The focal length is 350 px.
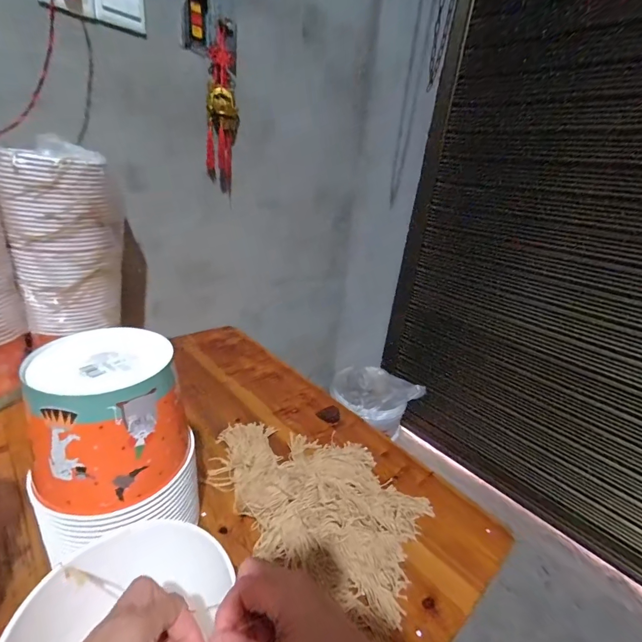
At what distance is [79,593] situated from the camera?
288mm

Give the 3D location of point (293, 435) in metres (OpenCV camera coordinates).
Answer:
(-0.050, 0.212, 0.641)

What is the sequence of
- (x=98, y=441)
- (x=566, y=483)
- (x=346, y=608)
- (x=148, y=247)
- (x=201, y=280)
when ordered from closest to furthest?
(x=98, y=441), (x=346, y=608), (x=148, y=247), (x=201, y=280), (x=566, y=483)

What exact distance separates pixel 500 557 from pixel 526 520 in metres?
1.17

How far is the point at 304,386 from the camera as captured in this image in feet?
2.63

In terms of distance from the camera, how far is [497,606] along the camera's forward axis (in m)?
1.05

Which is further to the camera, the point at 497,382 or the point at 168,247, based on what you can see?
the point at 497,382

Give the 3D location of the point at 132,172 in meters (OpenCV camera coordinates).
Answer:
(-0.437, -0.345, 0.804)

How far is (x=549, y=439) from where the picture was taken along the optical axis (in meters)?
1.29

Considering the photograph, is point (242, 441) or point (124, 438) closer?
point (124, 438)

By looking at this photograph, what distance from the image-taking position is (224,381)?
0.80 meters

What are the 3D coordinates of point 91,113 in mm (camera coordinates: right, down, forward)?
(-463, -419, 698)

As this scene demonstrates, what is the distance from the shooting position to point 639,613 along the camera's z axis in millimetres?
1046

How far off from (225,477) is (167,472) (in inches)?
7.27

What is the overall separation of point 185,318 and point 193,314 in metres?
0.03

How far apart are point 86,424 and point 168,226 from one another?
28.33 inches

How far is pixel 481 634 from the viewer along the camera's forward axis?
0.99 meters

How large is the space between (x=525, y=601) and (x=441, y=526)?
898 millimetres

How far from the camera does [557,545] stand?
48.95 inches

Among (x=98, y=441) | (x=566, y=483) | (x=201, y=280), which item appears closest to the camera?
(x=98, y=441)

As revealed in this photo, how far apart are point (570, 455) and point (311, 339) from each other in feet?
3.41

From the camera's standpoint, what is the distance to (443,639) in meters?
0.39
